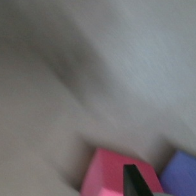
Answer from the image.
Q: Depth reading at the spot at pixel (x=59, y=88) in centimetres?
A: 23.5 cm
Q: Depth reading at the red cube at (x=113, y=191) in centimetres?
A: 20.8 cm
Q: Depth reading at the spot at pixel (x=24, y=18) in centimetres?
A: 21.1 cm
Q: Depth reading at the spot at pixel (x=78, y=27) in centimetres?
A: 21.7 cm
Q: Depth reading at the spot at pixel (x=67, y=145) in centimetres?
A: 25.6 cm
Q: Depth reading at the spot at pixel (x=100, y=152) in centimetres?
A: 25.3 cm
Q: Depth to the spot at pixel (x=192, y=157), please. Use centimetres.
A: 26.8 cm
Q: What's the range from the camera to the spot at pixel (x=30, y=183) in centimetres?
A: 26.9 cm
